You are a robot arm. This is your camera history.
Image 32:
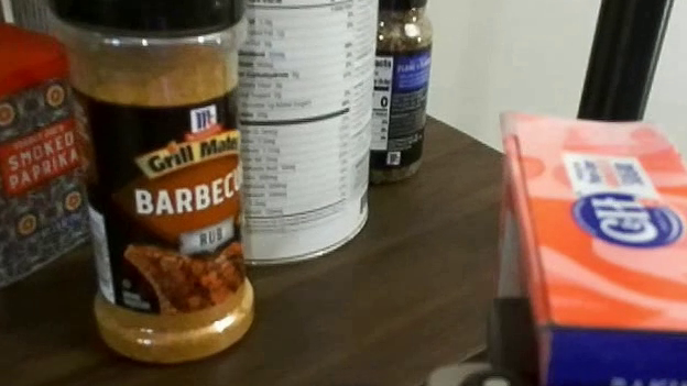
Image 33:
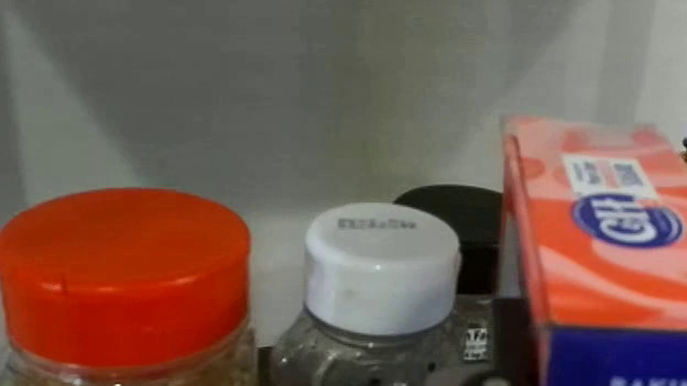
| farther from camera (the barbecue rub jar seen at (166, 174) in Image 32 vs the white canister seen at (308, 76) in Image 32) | the white canister |
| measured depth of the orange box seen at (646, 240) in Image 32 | 13.4 cm |
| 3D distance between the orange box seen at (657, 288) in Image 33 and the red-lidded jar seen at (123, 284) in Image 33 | 10.4 cm |
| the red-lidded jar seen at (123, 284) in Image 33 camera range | 16.9 cm |
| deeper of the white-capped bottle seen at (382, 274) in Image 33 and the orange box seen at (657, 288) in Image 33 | the white-capped bottle |
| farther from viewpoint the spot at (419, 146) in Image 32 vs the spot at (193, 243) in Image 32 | the spot at (419, 146) in Image 32 |
